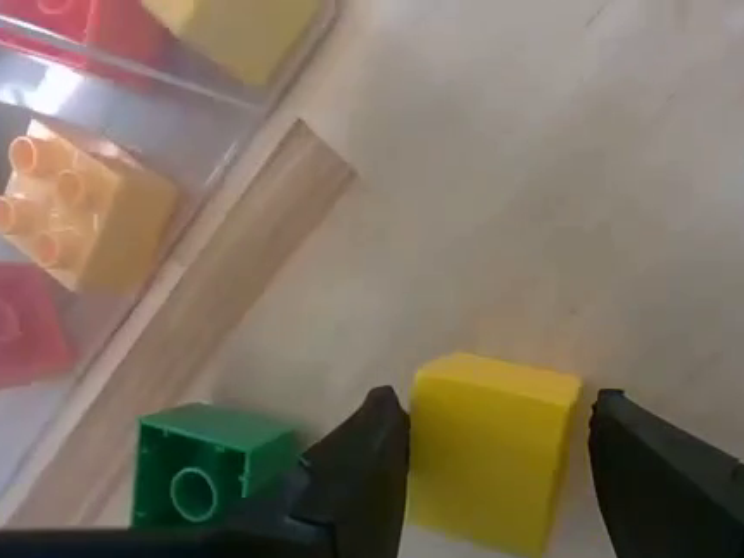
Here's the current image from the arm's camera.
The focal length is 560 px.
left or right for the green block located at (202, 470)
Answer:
left
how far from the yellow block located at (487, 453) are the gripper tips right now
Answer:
0.8 cm
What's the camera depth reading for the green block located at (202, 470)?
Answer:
12.9 cm
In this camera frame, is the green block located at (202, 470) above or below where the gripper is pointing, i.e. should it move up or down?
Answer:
down
